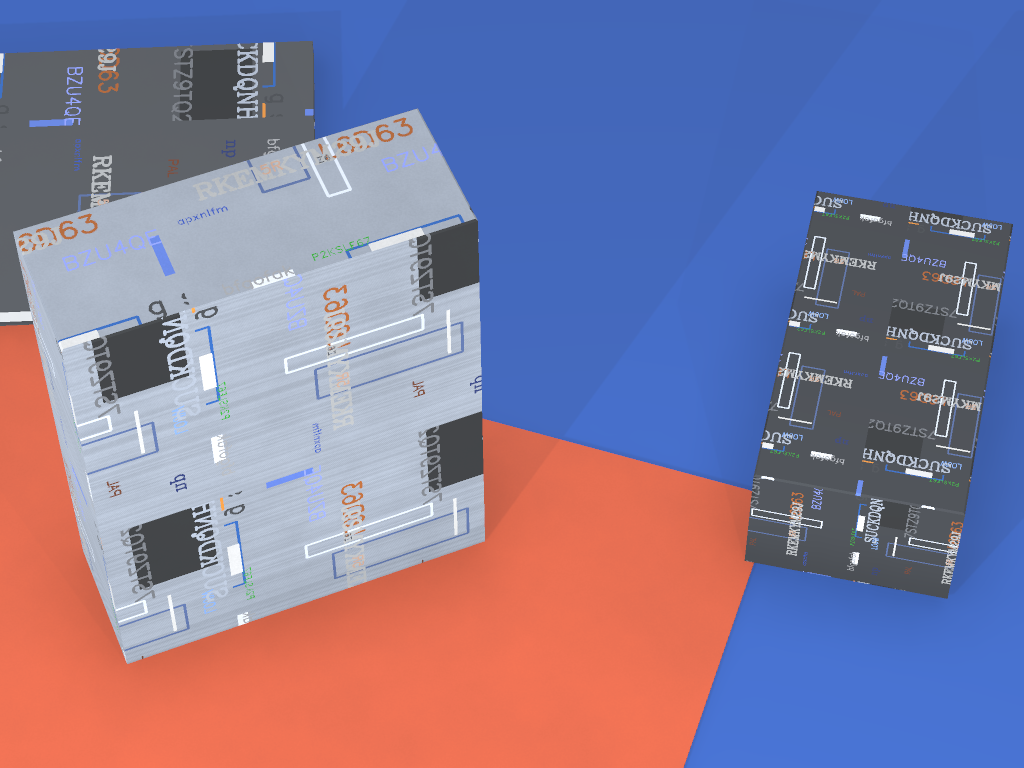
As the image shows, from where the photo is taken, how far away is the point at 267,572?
1233 mm

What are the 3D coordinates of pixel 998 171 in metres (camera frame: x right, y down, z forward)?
(0.239, -0.104, 1.416)

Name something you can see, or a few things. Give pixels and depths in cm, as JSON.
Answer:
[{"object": "box", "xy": [879, 395], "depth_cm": 124.9}]

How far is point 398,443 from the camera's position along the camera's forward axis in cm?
119.9

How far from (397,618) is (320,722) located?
61 millimetres

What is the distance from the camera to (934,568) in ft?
4.088

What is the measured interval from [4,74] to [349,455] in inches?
14.25

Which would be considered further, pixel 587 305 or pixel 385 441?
pixel 587 305

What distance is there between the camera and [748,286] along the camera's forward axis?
1.372 m

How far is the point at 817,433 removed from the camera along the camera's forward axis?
1.236m

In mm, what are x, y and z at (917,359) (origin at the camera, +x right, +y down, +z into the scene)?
(177, -11, 1260)

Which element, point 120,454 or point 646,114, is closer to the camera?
point 120,454

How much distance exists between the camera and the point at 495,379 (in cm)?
133.9

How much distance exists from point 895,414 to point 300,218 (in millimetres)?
291

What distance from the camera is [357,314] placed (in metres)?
1.123

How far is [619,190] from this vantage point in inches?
55.48

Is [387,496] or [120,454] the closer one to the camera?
[120,454]

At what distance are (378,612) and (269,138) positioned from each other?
27.6 centimetres
